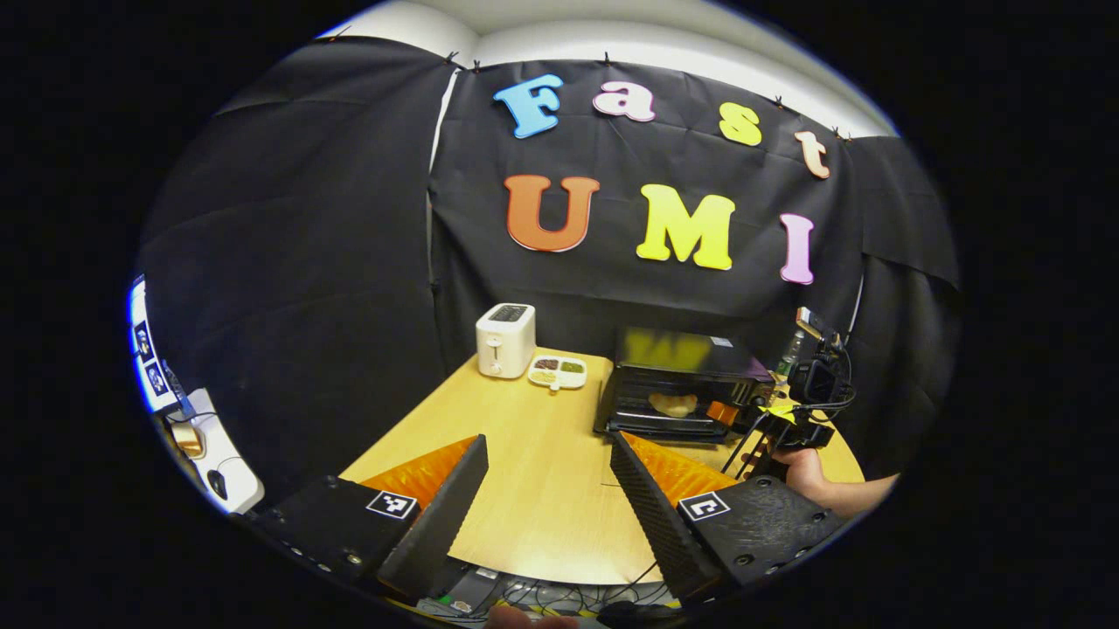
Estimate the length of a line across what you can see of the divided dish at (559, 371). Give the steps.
True size ≈ 16.5 cm
Opposite edges: (528, 370), (587, 376)
Size in pixels = sqrt((587 - 528)^2 + (376 - 370)^2) = 59 px
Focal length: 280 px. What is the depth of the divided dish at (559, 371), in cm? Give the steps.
Depth = focal length * true size / size in pixels = 280 * 16.5 / 59 = 78.3 cm
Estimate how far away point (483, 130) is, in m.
0.778
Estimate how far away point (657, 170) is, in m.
0.807
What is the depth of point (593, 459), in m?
0.463
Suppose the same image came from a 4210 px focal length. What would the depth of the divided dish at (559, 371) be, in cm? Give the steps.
Depth = focal length * true size / size in pixels = 4210 * 16.5 / 59 = 1177.4 cm
